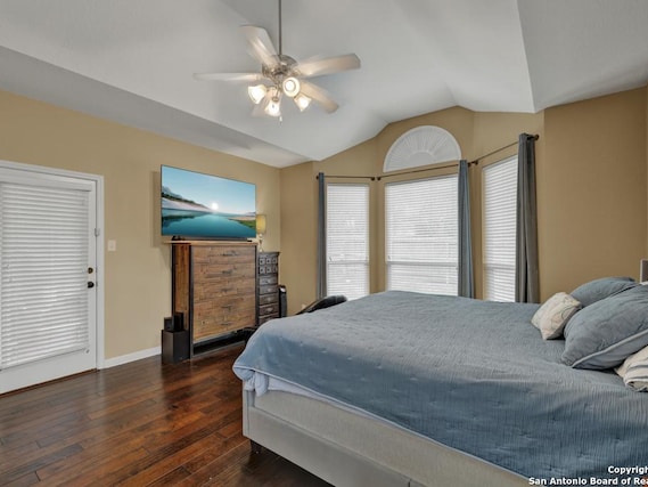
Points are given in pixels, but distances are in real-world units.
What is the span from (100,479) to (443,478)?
182 cm

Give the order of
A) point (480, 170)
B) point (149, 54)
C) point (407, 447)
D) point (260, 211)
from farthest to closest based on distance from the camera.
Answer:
1. point (260, 211)
2. point (480, 170)
3. point (149, 54)
4. point (407, 447)

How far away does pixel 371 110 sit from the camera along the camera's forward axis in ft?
14.7

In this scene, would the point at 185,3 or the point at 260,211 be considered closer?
the point at 185,3

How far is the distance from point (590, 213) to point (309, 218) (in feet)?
11.4

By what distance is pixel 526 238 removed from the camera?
10.9ft

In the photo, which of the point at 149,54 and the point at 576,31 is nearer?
the point at 576,31

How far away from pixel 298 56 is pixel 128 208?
249 centimetres

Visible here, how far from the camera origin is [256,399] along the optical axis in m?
1.96

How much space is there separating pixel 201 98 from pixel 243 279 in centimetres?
223

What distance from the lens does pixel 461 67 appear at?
3.18m

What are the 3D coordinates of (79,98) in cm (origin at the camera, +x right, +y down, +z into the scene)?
(-226, -133, 297)

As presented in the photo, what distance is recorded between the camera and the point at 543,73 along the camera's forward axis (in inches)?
104

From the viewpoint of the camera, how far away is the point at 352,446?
1.58 m

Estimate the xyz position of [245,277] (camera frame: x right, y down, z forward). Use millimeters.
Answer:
(-1063, 459, 4390)

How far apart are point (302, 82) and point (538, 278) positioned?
2.90 m

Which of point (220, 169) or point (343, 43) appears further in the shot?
point (220, 169)

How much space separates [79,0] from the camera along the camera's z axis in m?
2.20

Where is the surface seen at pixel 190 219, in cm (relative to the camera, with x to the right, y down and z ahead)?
(-169, -31, 411)

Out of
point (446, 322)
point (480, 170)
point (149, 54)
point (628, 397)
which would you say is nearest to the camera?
point (628, 397)

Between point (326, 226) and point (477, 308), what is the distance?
114 inches

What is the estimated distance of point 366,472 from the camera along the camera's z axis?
1.53 m

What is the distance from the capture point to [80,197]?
10.8ft
